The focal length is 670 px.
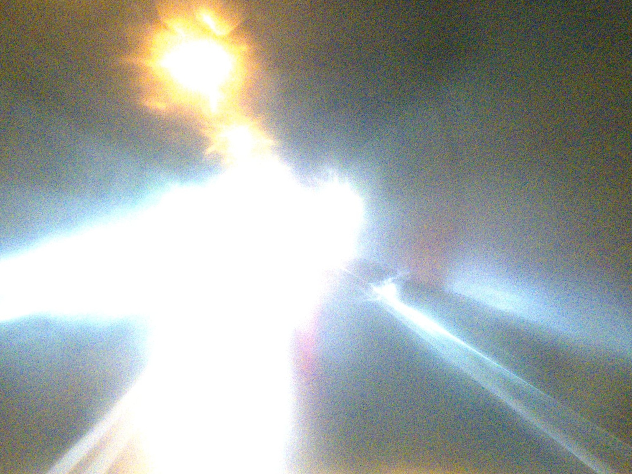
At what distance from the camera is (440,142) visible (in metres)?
16.5

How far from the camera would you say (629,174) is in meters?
7.67

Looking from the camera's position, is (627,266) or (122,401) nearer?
(122,401)

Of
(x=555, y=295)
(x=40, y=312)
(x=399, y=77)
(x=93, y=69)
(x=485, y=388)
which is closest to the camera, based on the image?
(x=485, y=388)

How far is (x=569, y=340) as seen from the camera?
8521mm

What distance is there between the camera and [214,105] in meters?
19.5

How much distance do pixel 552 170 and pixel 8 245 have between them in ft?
40.3

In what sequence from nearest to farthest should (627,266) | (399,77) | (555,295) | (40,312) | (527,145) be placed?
(627,266) < (555,295) < (527,145) < (40,312) < (399,77)

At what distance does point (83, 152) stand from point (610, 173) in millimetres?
16739

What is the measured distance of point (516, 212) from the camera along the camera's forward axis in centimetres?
1149

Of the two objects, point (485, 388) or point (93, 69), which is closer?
point (485, 388)

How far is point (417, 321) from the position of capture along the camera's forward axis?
11.4 meters

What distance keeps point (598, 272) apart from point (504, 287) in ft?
11.9

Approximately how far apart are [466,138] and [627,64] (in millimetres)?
6687

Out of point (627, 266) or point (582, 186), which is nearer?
point (627, 266)

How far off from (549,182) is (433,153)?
7.30m

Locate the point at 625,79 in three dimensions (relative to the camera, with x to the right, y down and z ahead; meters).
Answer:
(3.49, -1.70, 7.66)

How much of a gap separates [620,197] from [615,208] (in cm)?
14

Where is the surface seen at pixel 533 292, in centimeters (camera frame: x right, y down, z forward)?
(329, 80, 1027)

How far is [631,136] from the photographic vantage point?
296 inches

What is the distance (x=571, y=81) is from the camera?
29.3 feet

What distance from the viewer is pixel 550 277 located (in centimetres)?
990

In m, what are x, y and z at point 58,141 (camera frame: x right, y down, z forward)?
(-7.18, -2.52, 18.65)
